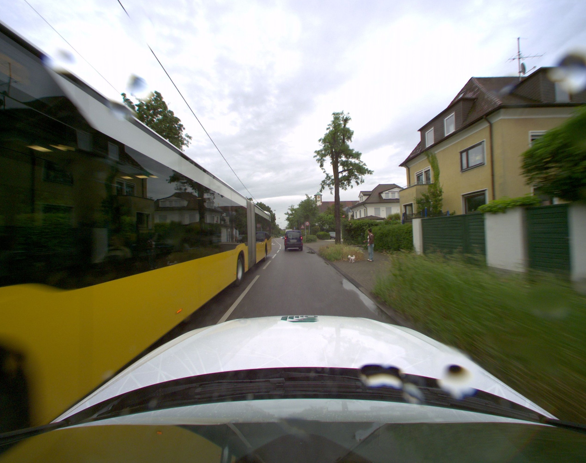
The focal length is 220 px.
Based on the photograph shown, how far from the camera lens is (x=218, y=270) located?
15.8 ft

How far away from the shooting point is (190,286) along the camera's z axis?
11.4 ft

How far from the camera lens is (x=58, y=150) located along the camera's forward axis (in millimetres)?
2462

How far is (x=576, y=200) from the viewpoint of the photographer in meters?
4.39

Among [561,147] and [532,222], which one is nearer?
[561,147]

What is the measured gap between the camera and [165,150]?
9.82 ft

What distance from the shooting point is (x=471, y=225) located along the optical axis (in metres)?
7.21

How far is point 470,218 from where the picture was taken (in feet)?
23.8

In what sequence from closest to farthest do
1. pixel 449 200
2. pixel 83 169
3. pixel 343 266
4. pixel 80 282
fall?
1. pixel 80 282
2. pixel 83 169
3. pixel 343 266
4. pixel 449 200

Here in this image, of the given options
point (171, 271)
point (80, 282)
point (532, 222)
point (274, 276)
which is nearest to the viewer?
point (80, 282)

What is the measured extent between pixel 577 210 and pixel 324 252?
10089 mm

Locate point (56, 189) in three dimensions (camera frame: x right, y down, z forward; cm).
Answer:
(-390, -69, 377)

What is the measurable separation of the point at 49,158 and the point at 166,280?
2398mm

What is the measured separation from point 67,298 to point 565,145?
22.8 ft

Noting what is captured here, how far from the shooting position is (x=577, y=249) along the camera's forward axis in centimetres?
442

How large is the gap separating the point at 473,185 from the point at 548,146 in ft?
42.8

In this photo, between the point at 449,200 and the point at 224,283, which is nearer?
the point at 224,283

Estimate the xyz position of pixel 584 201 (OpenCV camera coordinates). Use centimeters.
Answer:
(567, -58, 426)

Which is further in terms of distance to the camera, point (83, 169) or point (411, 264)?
point (411, 264)

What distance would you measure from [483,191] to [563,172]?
12594 millimetres

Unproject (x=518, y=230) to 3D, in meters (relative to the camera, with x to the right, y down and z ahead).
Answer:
(5.73, -0.03, 5.60)

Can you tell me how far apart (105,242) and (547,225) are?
8496 mm

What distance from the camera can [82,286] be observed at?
1.76 metres
